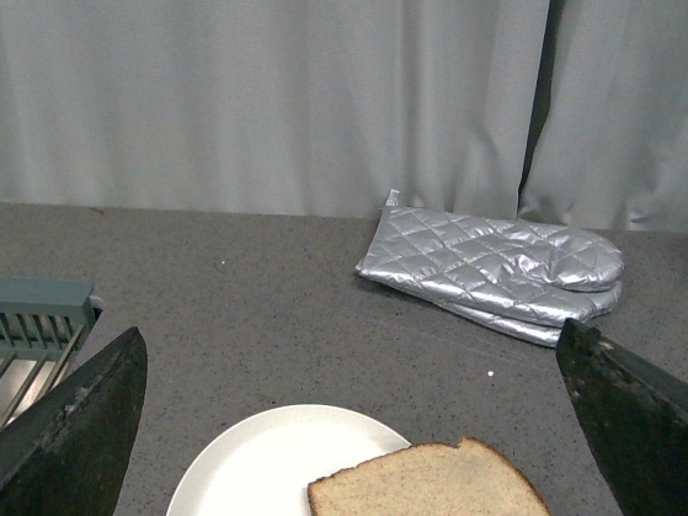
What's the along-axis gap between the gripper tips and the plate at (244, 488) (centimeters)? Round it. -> I'd say 14 centimeters.
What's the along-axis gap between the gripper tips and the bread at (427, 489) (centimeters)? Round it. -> I'd say 12 centimeters.
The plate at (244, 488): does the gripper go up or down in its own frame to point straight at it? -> To aim directly at the plate at (244, 488), the end effector must shift, in its own frame, down.
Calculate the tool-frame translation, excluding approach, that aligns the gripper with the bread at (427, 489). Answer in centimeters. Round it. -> The gripper should go 7 centimeters to the right and 23 centimeters down.
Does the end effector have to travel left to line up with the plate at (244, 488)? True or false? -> true
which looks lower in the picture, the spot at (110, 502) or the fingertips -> The spot at (110, 502) is lower in the picture.
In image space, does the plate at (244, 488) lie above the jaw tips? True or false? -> False.
